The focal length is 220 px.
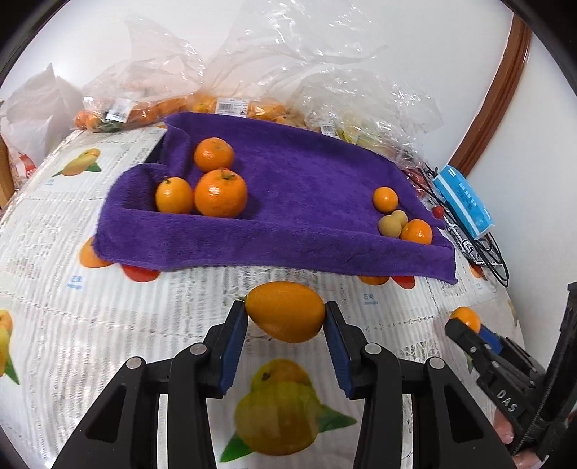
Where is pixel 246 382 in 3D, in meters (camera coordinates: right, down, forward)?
(-0.024, 0.080, 0.117)

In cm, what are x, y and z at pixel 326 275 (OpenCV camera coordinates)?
(3.5, 2.1, 18.6)

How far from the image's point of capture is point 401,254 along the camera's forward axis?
19.0cm

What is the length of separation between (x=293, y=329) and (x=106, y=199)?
6.40 inches

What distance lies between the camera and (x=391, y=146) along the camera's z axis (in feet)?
1.02

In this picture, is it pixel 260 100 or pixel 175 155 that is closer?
pixel 175 155

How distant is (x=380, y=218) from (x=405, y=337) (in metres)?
0.15

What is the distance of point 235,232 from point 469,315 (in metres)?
0.21

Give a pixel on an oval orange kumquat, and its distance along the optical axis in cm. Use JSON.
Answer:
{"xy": [285, 311], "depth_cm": 10.6}

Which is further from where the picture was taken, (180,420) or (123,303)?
(123,303)

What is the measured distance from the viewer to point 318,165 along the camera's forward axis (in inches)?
11.59

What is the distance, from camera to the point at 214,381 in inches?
2.54

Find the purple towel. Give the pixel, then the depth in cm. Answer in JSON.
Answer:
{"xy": [289, 188], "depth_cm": 23.8}

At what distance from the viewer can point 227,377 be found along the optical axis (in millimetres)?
71

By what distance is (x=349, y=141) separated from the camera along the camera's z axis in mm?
329

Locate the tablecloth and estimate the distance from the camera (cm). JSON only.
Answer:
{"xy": [108, 325], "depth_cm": 10.6}

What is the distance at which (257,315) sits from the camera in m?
0.11

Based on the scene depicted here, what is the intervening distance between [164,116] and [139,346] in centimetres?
34.6

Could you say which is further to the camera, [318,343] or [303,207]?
[303,207]

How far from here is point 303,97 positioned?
0.29 metres
